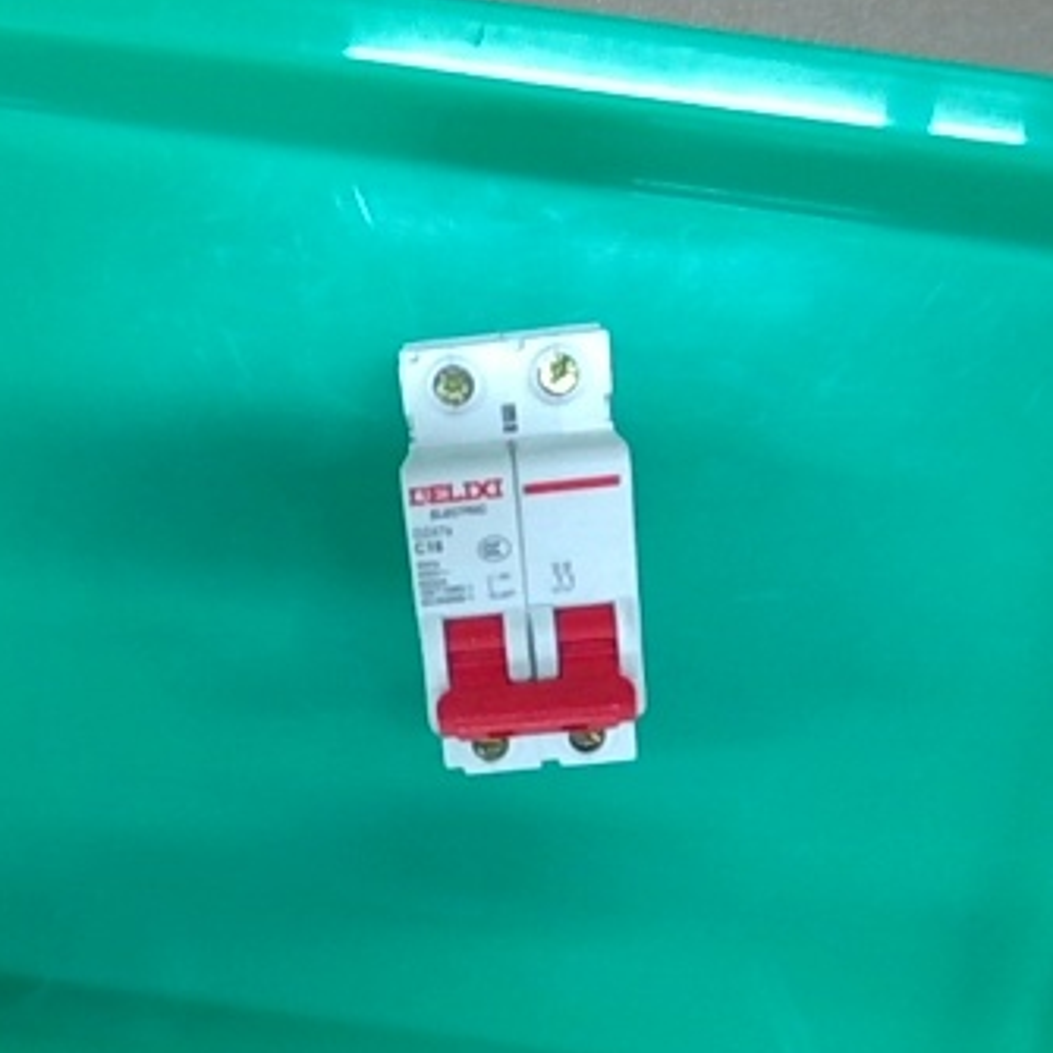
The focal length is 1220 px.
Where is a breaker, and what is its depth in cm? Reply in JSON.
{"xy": [517, 469], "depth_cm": 18.6}
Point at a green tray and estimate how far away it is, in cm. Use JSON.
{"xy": [36, 256], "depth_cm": 24.1}
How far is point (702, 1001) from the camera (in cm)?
28.7
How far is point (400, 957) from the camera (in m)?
0.29
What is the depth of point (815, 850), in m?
0.27
